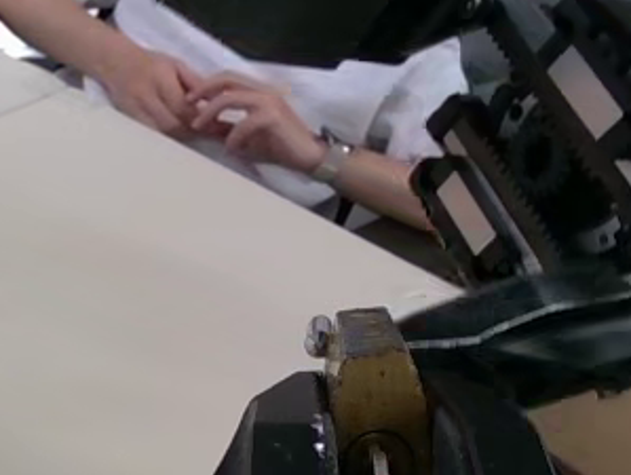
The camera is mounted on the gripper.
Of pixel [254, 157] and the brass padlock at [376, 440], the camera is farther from pixel [254, 157].
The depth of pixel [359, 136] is 36.0 in.
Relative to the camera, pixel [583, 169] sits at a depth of 6.3 in.
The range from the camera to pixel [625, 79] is 6.2 in.
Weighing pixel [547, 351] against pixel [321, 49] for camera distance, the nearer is pixel [547, 351].
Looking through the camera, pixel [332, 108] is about 35.9 in away.
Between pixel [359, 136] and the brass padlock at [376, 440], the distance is 32.9 in.
